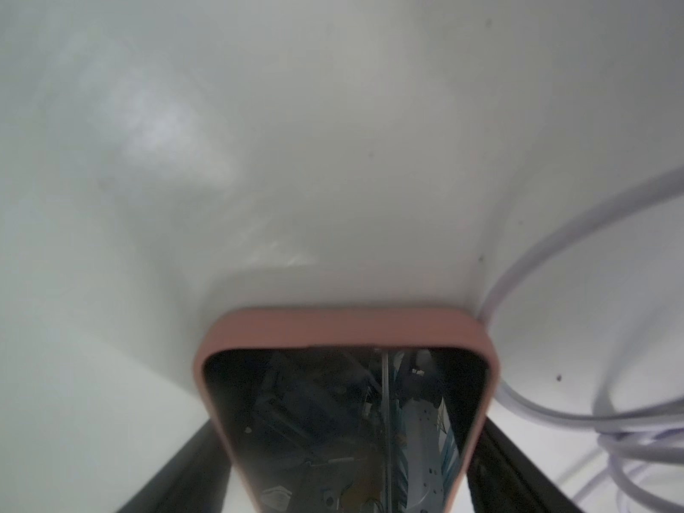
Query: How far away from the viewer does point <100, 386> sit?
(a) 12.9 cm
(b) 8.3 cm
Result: b
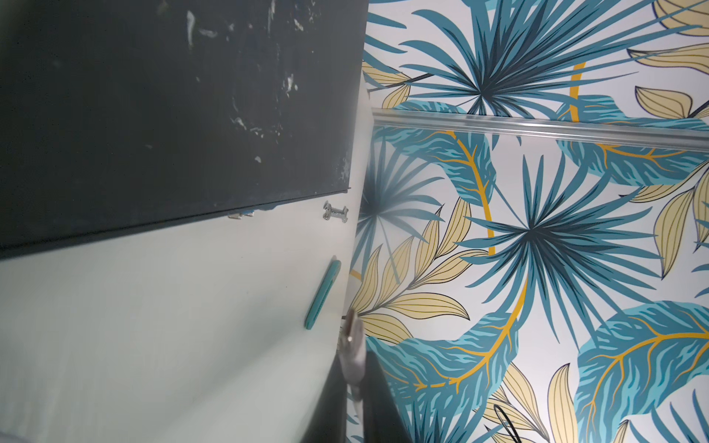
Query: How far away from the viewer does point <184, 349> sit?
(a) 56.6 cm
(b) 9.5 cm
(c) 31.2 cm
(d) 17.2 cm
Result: d
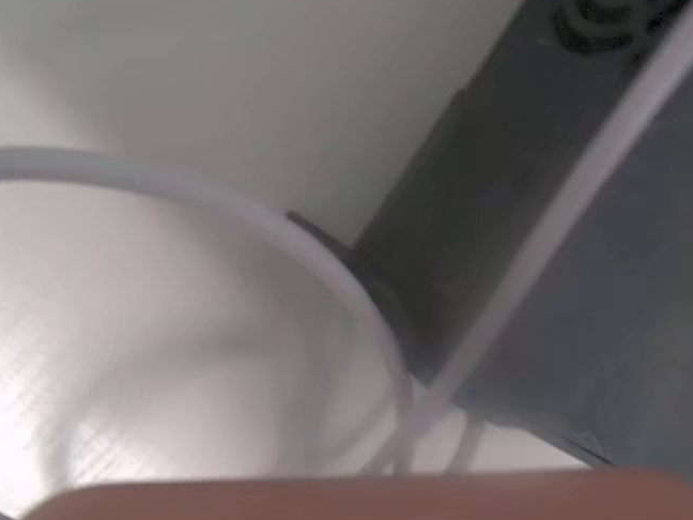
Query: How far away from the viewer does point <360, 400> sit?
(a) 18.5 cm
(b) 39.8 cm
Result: a
